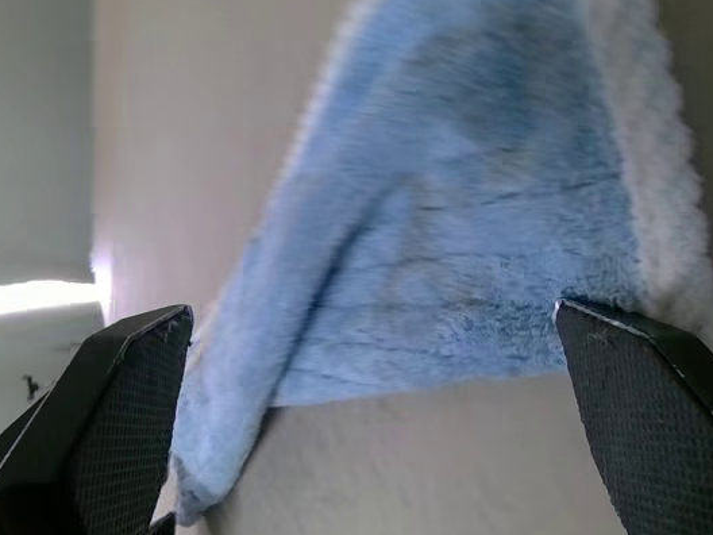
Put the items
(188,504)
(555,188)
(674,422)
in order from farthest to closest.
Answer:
(188,504) → (555,188) → (674,422)

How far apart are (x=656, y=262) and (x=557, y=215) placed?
19 millimetres

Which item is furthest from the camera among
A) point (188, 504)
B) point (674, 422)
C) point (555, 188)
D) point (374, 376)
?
point (188, 504)

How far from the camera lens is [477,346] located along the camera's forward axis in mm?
125

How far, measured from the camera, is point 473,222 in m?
0.113

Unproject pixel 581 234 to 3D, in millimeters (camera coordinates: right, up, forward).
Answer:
(39, 6, 96)

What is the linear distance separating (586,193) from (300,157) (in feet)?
0.268

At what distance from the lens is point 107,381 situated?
0.064 meters

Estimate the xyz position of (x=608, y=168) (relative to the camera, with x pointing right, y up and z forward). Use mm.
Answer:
(41, 16, 90)

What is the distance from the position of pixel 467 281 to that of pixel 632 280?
3.5 centimetres

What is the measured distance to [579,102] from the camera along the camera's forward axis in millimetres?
93

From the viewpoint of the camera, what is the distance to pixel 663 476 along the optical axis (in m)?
0.071

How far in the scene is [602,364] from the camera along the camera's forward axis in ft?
0.276

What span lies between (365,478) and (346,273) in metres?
0.077

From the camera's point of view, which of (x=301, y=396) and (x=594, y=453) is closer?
(x=594, y=453)

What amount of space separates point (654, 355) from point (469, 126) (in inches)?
2.14

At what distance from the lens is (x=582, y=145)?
0.092 metres

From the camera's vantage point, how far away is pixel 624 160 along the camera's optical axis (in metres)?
0.087

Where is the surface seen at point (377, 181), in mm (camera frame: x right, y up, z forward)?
(5, 21, 131)

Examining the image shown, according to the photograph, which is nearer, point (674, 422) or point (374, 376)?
point (674, 422)

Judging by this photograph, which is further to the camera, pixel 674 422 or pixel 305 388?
pixel 305 388

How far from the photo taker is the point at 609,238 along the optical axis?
92 mm

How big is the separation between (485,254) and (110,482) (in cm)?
8.1
